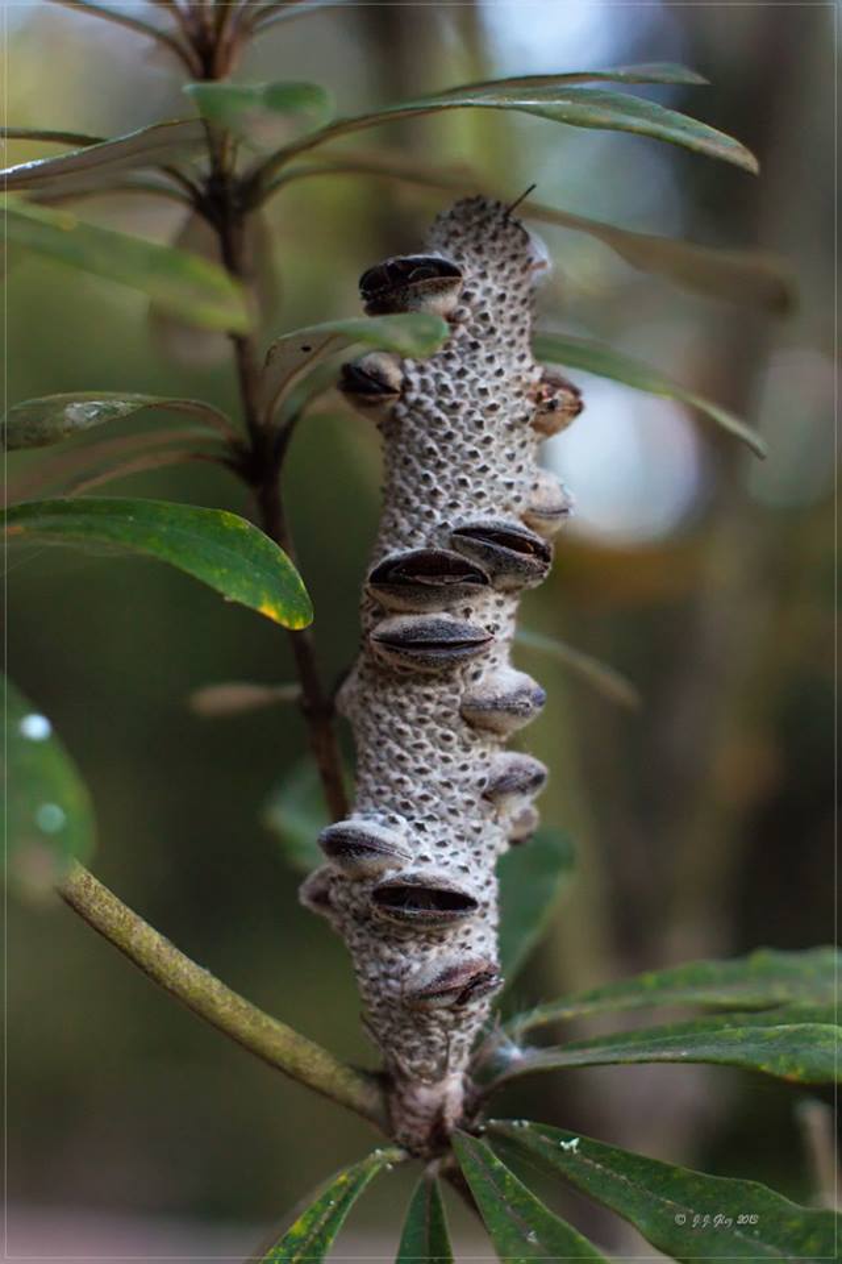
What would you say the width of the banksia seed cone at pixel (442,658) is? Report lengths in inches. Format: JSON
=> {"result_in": 1.0}
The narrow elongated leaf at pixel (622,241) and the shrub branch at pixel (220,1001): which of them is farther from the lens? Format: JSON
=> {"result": "narrow elongated leaf"}
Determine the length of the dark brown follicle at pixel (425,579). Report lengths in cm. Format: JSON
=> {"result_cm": 1.6}
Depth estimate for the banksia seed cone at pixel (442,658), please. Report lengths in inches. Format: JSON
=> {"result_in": 8.9}
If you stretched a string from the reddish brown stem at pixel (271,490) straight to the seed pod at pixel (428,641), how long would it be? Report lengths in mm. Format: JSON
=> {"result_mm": 40}
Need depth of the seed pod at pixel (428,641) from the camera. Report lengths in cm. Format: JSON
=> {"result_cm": 22.5}
